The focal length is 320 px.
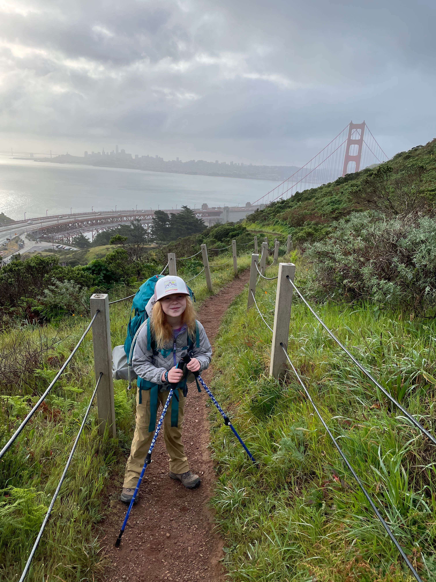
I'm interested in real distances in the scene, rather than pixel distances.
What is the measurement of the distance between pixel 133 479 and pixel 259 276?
289 inches

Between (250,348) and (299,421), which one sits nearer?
(299,421)

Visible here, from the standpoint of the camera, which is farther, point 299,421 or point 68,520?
point 299,421

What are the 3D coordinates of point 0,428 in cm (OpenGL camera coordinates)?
(-168, -106, -248)

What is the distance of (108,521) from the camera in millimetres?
2287

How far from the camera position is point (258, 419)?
114 inches

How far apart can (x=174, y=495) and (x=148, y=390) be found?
933 mm

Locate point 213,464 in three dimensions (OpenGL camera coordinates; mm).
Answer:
(-37, -1550, -2887)

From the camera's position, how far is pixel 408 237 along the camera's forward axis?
3.70m

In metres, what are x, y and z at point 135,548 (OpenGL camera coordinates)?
(-0.55, -1.72, -2.16)

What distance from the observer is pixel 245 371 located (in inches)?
142

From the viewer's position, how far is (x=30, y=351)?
3.96 metres

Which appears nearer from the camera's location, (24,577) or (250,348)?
(24,577)

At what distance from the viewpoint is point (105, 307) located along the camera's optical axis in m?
2.50

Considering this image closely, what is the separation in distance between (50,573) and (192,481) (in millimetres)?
1160

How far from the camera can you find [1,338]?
16.1 ft

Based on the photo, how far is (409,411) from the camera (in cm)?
206

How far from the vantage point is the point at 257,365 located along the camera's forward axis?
11.7 feet

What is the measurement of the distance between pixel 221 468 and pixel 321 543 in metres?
1.23

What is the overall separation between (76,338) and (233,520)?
332 cm

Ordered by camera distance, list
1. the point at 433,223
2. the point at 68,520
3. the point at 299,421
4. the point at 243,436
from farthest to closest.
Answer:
the point at 433,223 → the point at 243,436 → the point at 299,421 → the point at 68,520

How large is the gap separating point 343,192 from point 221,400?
27989 millimetres

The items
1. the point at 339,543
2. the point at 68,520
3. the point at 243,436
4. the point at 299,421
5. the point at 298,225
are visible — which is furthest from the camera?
the point at 298,225
